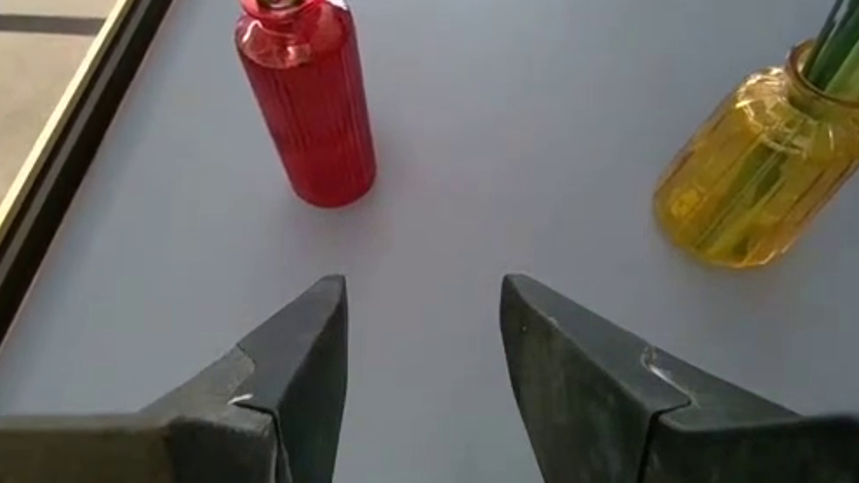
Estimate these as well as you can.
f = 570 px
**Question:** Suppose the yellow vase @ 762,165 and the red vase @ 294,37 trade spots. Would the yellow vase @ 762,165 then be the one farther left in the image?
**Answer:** yes

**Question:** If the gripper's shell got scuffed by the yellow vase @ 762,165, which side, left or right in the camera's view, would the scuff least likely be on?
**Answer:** left

